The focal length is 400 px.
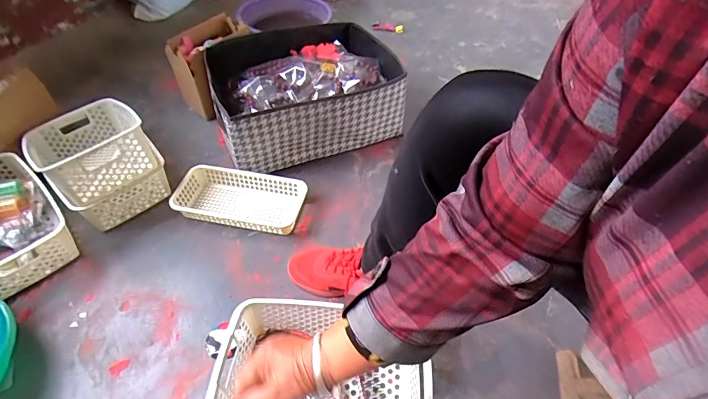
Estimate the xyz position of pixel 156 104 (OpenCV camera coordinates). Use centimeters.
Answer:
(-56.7, -27.4, 114.7)

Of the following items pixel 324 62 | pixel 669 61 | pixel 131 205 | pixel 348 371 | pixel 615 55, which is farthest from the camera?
pixel 324 62

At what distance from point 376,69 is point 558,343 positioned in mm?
719

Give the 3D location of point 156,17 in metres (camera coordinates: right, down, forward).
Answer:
(-0.771, -0.710, 1.560)

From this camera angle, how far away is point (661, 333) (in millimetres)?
192

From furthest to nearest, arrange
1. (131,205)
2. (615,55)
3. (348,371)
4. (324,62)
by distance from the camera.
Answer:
(324,62) > (131,205) > (348,371) > (615,55)

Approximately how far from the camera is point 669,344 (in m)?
0.187

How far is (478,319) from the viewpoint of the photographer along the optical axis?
0.352m

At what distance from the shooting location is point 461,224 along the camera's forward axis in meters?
0.340

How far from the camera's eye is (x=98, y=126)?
96.2cm

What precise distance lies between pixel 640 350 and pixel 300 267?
1.993 feet

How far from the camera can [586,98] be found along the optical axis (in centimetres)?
21.3

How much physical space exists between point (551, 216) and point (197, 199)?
78.5 cm

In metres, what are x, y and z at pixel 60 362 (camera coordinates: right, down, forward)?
(-0.483, 0.268, 0.657)

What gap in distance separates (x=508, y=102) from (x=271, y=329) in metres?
0.514

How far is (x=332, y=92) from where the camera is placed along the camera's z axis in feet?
3.209

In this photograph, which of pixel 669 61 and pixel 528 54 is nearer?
pixel 669 61

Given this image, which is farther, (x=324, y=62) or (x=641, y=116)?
(x=324, y=62)

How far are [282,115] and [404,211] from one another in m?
0.412

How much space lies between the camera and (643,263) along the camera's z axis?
203 millimetres

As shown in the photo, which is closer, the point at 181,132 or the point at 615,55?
the point at 615,55

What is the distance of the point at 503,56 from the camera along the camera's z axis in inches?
53.41

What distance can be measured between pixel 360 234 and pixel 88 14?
1531mm
